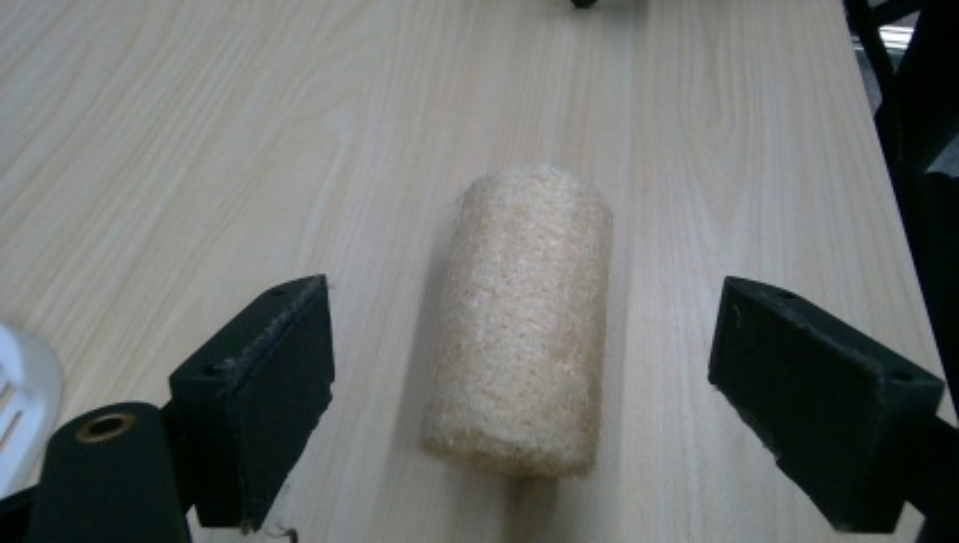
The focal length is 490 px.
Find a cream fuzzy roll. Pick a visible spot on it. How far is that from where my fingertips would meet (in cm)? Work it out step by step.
Where the fingertips would meet: at (521, 304), depth: about 11.4 cm
Cream fuzzy roll: at (510, 419), depth: about 11.1 cm
Forward = object depth - fingertip depth = 11.1 - 11.4 = -0.3 cm
Right of the fingertips: about -0.3 cm
Down from the fingertips: about 2.6 cm
Straight-line distance = sqrt(forward^2 + right^2 + down^2) = sqrt((-0.3)^2 + (-0.3)^2 + 2.6^2) = 2.6 cm
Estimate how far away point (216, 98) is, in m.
0.224
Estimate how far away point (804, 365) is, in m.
0.074
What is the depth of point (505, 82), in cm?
22.8
